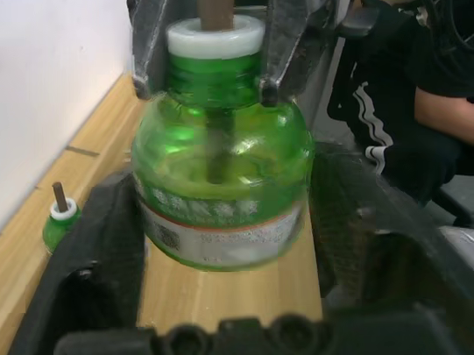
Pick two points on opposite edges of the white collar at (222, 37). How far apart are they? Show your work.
Physical span ≈ 1.8 cm
Endpoints: (168, 41), (263, 35)
Span in the image = sqrt((263 - 168)^2 + (41 - 35)^2) = 95 px
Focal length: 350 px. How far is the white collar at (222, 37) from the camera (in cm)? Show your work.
Depth = focal length * physical span / span in the image = 350 * 1.8 / 95 = 6.6 cm
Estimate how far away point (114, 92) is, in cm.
54.4
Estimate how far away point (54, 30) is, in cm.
43.5
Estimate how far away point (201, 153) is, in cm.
7.4
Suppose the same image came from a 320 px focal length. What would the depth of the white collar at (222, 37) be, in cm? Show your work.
Depth = focal length * physical span / span in the image = 320 * 1.8 / 95 = 6.1 cm
